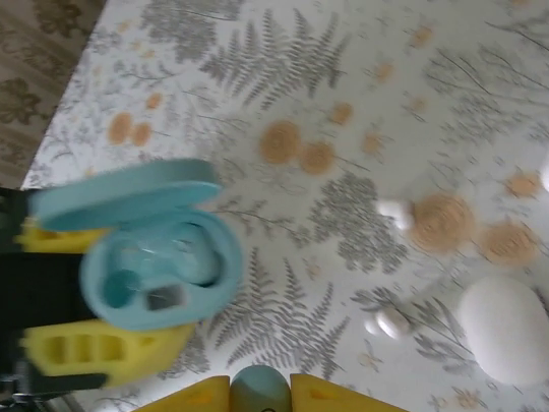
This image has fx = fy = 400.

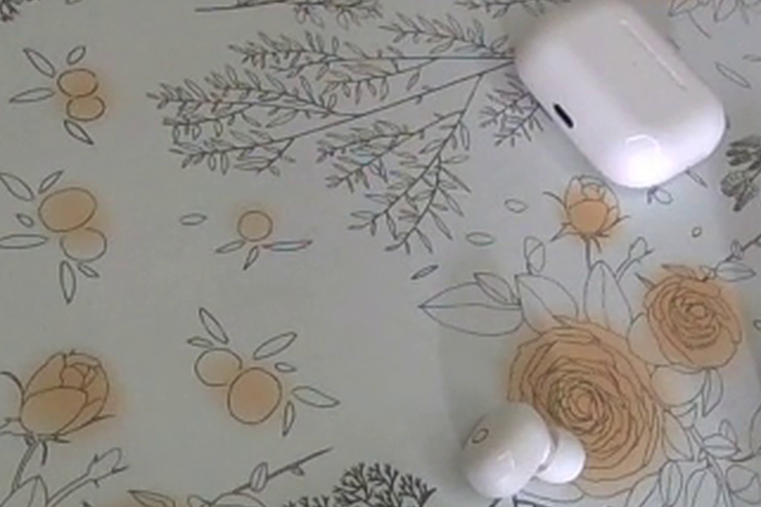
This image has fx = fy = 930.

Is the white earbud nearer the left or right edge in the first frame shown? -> right
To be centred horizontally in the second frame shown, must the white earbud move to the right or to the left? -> left
